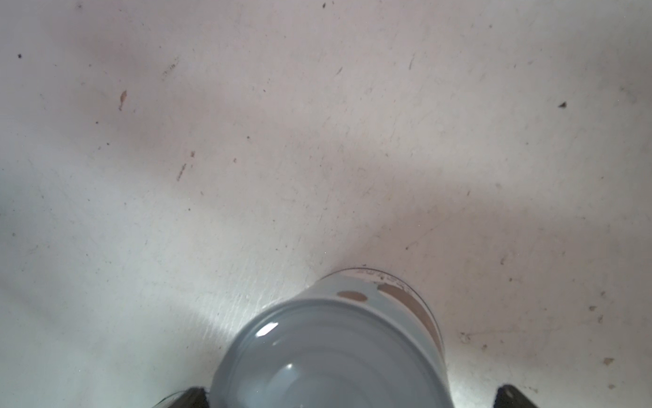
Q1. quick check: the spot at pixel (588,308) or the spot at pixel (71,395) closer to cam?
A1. spot at pixel (588,308)

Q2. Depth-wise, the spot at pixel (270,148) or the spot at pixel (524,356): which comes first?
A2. spot at pixel (524,356)

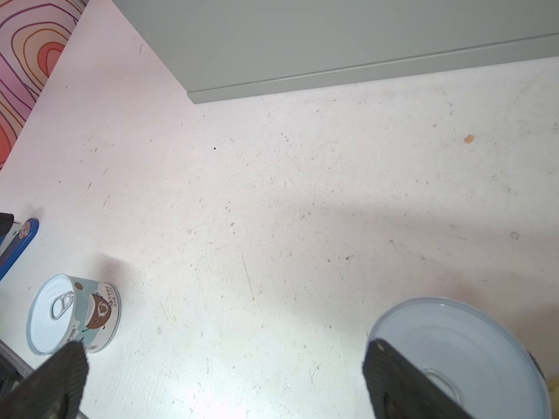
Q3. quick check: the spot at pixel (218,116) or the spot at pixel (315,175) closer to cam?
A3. spot at pixel (315,175)

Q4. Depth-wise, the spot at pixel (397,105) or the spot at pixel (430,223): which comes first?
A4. spot at pixel (430,223)

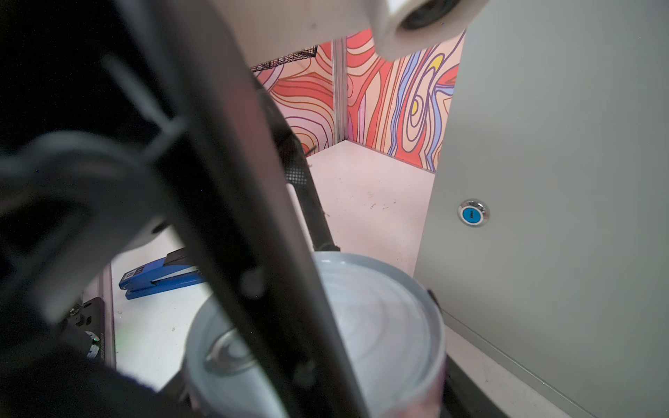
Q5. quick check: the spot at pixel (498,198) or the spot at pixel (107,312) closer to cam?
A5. spot at pixel (498,198)

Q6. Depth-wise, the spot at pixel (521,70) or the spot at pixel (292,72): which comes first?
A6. spot at pixel (521,70)

